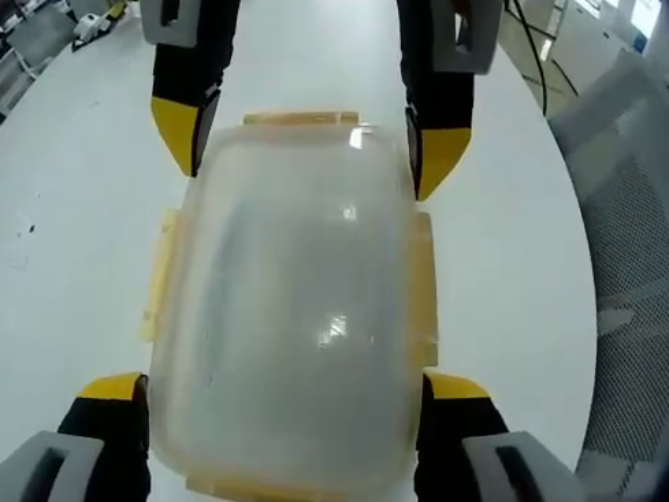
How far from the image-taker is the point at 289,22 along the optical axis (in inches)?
12.40

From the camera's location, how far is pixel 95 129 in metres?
0.252

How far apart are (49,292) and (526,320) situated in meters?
0.406

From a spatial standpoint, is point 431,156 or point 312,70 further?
point 312,70

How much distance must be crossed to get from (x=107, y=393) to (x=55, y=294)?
0.700 ft

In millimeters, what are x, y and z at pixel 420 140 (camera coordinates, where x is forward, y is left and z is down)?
(105, -35, -43)

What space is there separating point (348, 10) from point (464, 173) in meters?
0.332

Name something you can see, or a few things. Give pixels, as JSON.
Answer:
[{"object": "container lid", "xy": [335, 322]}]

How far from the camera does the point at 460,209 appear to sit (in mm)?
200

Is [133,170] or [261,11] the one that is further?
[261,11]

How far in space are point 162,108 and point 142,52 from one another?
0.435 m

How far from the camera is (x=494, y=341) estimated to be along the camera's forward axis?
16.5cm

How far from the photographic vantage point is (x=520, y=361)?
15.9 centimetres

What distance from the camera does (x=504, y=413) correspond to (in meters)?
0.146

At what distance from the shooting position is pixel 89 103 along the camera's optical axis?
280 millimetres

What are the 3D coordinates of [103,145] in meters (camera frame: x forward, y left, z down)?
(0.238, 0.261, -0.122)

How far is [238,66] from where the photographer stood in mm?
273

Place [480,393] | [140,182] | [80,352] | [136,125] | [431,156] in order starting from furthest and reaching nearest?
[136,125], [140,182], [80,352], [431,156], [480,393]
